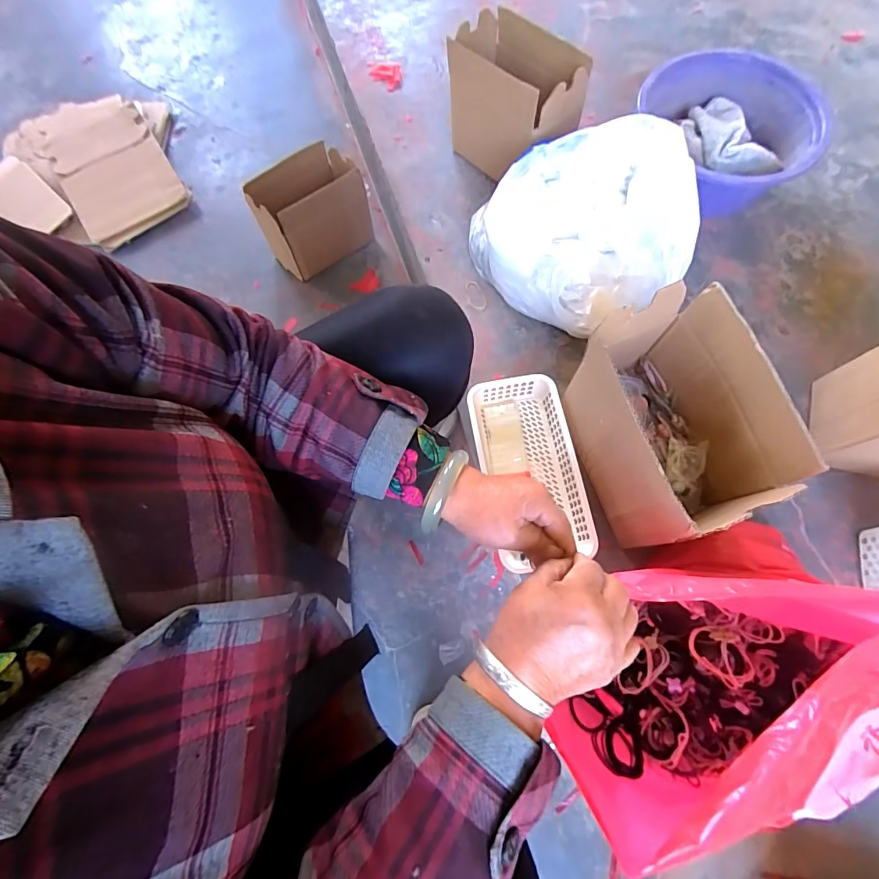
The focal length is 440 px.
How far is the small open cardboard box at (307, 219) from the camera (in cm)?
92.3
